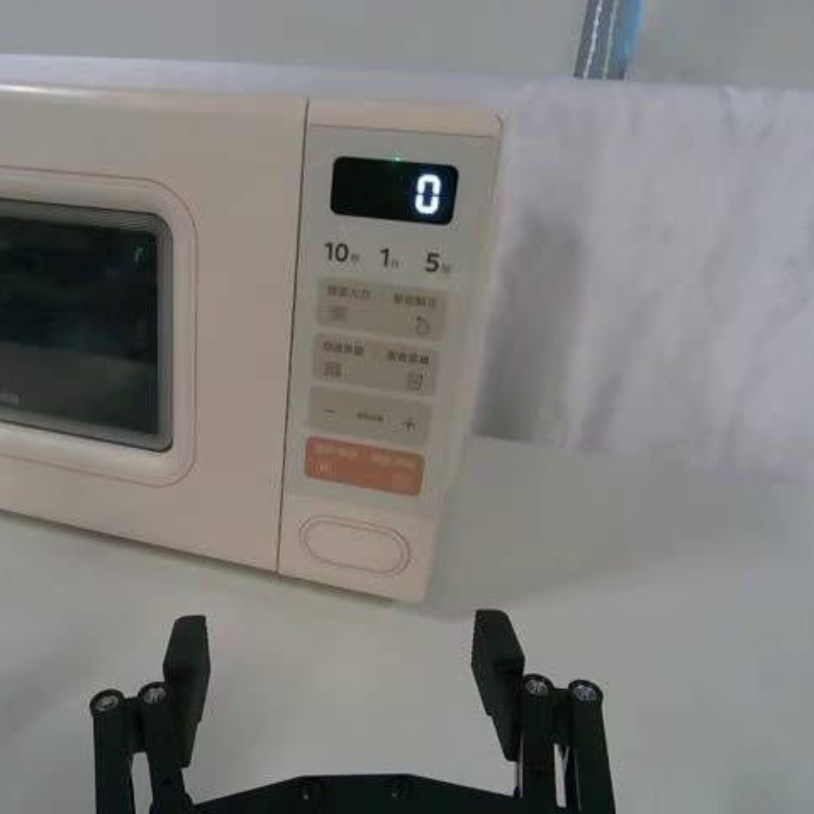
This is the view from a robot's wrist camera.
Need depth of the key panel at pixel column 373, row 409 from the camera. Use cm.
31.4 cm
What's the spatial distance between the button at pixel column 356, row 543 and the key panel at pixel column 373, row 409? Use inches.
3.0 in
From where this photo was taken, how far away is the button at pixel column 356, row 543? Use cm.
34.7 cm
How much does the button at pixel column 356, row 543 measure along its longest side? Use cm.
5.8 cm
